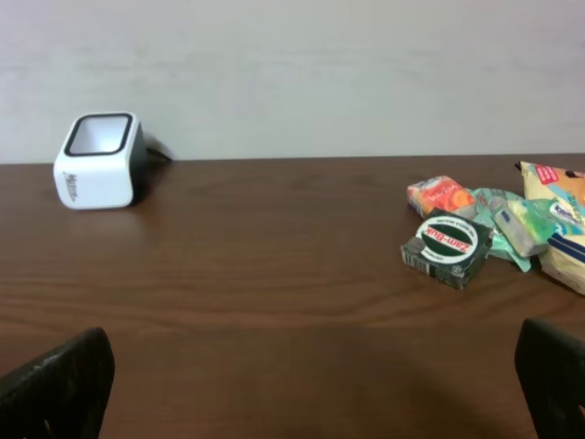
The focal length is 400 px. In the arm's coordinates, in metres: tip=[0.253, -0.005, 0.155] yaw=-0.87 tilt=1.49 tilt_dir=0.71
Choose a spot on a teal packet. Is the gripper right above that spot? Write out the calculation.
Teal packet: at (490, 199)
Going straight down, the gripper lands: below the image
Error right in the image ≈ 0.196 m
Error up in the image ≈ 0.325 m
Image right, in the arm's axes = (cos(yaw), sin(yaw)) = (cos(-0.87), sin(-0.87)) = (0.645, -0.764)
Image up, in the arm's axes = (-sin(yaw), cos(yaw)) = (0.764, 0.645)
Move = error right * image right + error up * image up = 0.196 * (0.645, -0.764) + 0.325 * (0.764, 0.645) = (0.375, 0.060) m
Goal = tip + move = (0.253, -0.005) + (0.375, 0.060) = (0.628, 0.055) m
Distance to move = sqrt(0.375^2 + 0.060^2) = 0.380 m
Lined up (within 0.02 m)? 0.380 >= 0.02, so no
